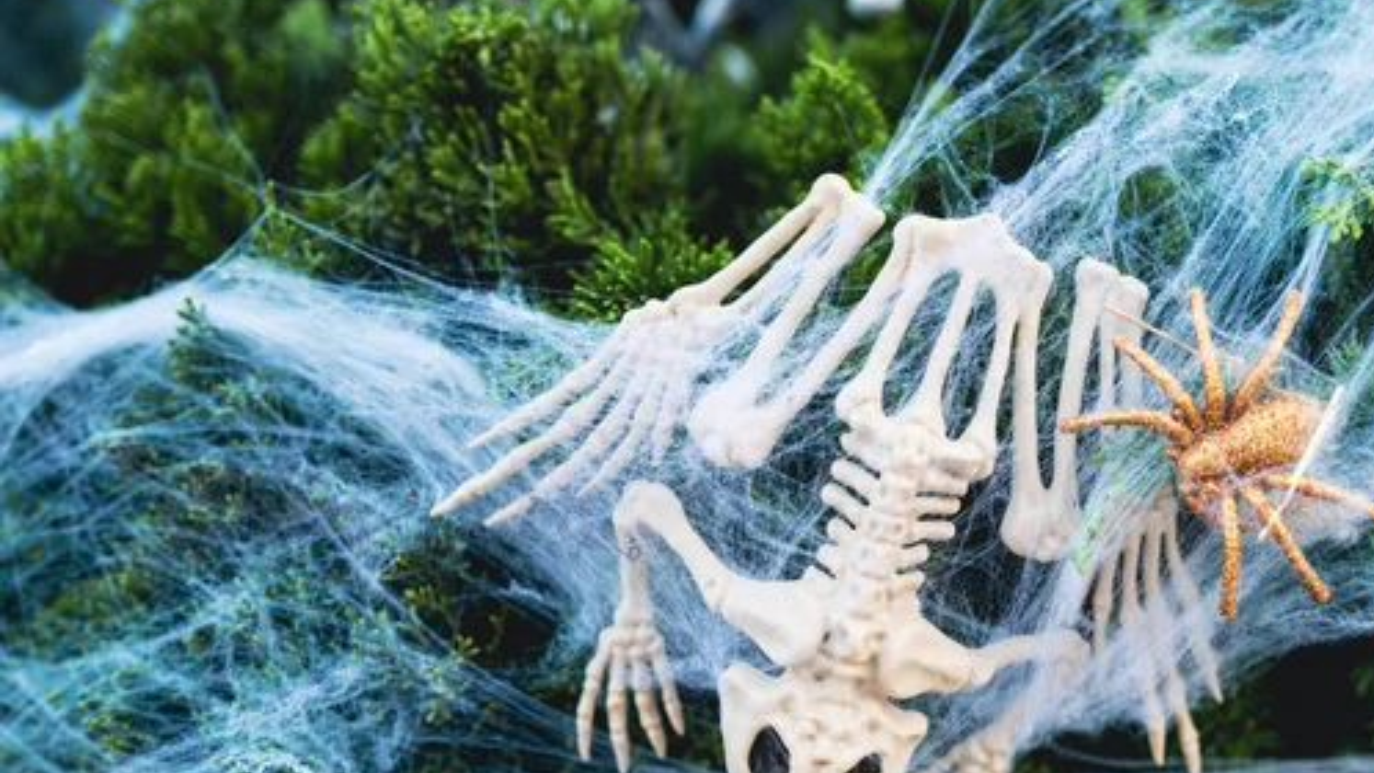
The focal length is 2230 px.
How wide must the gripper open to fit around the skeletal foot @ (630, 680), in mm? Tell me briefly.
The skeletal foot @ (630, 680) measures 23 mm across.
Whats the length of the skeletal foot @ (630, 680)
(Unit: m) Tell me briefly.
The length of the skeletal foot @ (630, 680) is about 0.037 m.
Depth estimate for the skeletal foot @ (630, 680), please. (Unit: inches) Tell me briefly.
The z-distance from the camera to the skeletal foot @ (630, 680) is 21.8 in.
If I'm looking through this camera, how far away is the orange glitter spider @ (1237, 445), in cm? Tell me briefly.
The estimated depth of the orange glitter spider @ (1237, 445) from the camera is 49.1 cm.
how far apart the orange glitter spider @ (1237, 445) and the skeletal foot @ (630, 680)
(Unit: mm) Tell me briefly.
The distance of the orange glitter spider @ (1237, 445) from the skeletal foot @ (630, 680) is about 162 mm.
